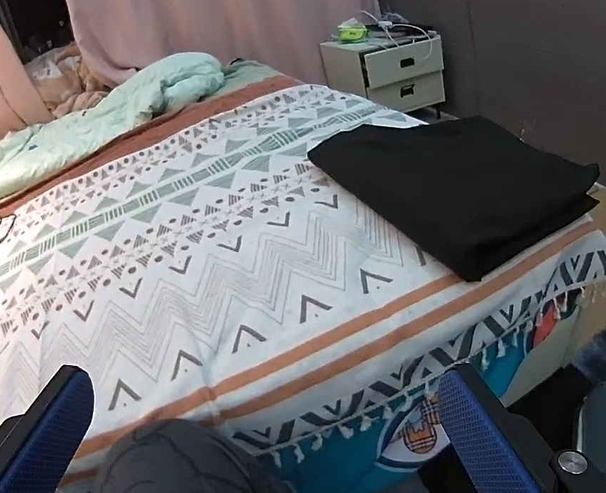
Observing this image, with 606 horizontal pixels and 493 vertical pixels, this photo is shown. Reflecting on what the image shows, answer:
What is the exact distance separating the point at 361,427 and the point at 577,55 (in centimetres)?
138.7

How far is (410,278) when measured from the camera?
0.492m

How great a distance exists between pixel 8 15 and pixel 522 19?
2310 mm

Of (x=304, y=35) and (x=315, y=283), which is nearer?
(x=315, y=283)

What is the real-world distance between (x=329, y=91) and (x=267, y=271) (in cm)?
73.1

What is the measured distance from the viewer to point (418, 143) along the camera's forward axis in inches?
26.89

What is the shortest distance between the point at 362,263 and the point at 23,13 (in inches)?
85.80

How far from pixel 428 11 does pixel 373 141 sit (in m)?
1.461

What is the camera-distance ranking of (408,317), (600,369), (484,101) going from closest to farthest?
1. (408,317)
2. (600,369)
3. (484,101)

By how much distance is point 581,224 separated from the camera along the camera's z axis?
0.555 m

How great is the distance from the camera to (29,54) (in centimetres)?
169.9

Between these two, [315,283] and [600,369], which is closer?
[315,283]

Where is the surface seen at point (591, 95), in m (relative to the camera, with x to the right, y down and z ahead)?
(0.982, -0.500, 1.182)

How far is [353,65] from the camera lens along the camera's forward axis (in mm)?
1727

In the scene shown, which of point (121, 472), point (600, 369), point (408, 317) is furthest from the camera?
point (600, 369)

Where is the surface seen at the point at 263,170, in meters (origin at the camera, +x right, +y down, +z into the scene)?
(-0.074, -0.143, 0.820)

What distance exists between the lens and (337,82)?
1911 millimetres

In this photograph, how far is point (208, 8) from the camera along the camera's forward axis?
1.742 meters

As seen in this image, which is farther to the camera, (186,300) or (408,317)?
(186,300)

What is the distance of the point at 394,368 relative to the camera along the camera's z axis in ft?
1.500

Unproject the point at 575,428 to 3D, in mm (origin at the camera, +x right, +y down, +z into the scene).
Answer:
(443, 287, 561)

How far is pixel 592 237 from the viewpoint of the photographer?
1.821 feet

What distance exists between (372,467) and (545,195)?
1.402 ft
